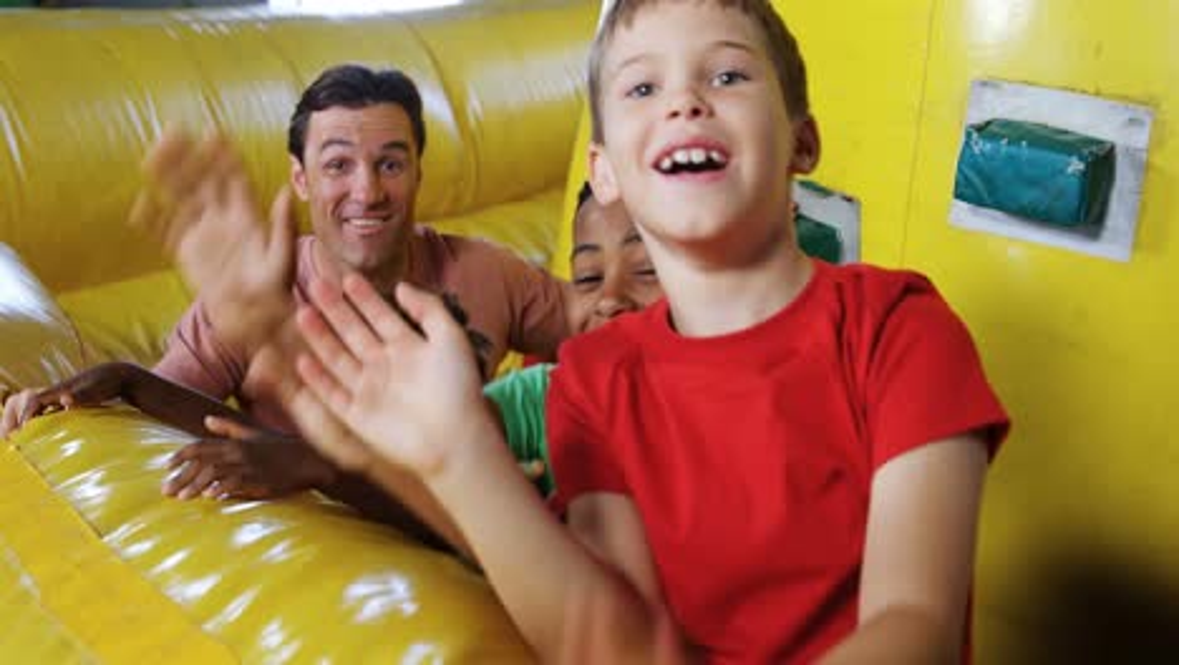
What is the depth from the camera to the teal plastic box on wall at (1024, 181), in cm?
120.0
